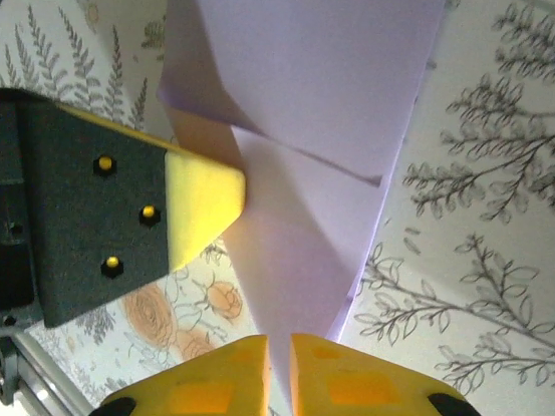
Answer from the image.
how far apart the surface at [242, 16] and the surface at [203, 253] 3.6 inches
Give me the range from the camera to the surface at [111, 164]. 4.0 inches
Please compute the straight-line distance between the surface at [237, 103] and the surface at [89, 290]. 3.0 inches
